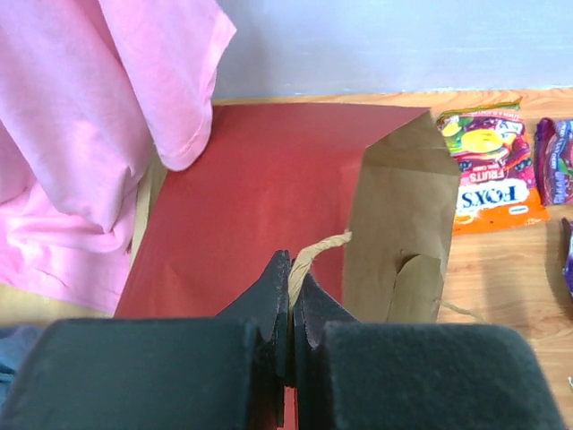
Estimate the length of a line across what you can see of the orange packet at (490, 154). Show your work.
Actual span: about 16.7 cm
Opposite edges: (483, 105), (502, 229)
Apparent span = sqrt((502 - 483)^2 + (229 - 105)^2) = 125 px
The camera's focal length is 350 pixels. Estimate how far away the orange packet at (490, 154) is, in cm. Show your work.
Depth = focal length * actual span / apparent span = 350 * 16.7 / 125 = 46.8 cm
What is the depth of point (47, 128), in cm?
29.0
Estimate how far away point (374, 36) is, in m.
0.411
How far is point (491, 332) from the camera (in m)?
0.034
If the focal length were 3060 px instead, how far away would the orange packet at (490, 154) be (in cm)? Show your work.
Depth = focal length * actual span / apparent span = 3060 * 16.7 / 125 = 408.8 cm
